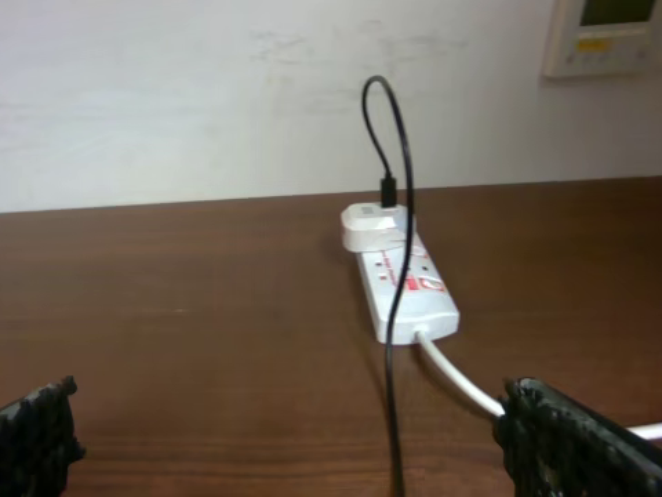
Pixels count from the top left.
How far does the spot at (635,49) lie from the point of view of this shot? A rough figure will do.
56 centimeters

how far away is the spot at (622,65) from the camera in this shot
A rough figure will do.
56 centimeters

Determine whether the spot at (218,123) is positioned at a distance of less than 34 centimeters from the camera.
No

From where this photo was taken, how far away is the spot at (243,76)? A rough figure will do.
54 centimeters

Can you estimate how far the spot at (622,65) is from the spot at (243,76)? A rough figure will do.
45 centimeters

Which is at a greater distance from the camera, the spot at (10,425) or the spot at (437,414)?
The spot at (437,414)

In three-dimensional space, how far apart are the spot at (218,123) and the spot at (437,414)? A rough figure will do.
43 centimeters

Find the distance between the spot at (0,417) and the camera. A rough figure will do.
7 centimeters

